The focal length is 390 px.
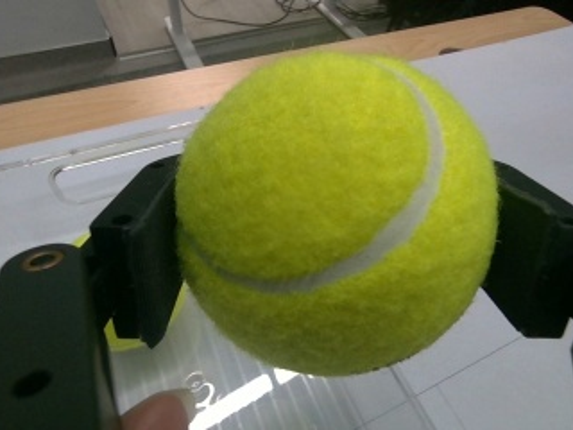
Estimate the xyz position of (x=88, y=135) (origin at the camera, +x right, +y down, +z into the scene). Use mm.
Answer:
(-173, -70, 344)

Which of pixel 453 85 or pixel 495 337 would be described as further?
pixel 453 85

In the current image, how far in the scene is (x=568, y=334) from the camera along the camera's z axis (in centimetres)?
24.4

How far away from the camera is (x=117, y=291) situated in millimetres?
81

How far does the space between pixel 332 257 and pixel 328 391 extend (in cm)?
17.6

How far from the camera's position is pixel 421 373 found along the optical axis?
22.4cm

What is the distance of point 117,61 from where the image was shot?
65.09 inches

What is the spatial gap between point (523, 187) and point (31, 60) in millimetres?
1900

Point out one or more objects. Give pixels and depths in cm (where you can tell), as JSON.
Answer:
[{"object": "tennis ball", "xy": [335, 210], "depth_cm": 6.4}, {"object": "clear bin", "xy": [29, 190]}]

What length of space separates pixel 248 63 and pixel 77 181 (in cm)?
25.2

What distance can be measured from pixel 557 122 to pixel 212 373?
405mm

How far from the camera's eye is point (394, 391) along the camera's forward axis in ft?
0.711

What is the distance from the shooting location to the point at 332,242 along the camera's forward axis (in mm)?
64

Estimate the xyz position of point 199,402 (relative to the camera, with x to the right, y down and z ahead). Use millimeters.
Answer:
(-46, 100, 209)

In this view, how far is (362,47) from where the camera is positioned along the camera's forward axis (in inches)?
20.00

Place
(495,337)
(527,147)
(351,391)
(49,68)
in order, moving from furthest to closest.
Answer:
1. (49,68)
2. (527,147)
3. (495,337)
4. (351,391)

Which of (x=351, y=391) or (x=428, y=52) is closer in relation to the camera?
(x=351, y=391)

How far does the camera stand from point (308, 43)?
186.2 cm
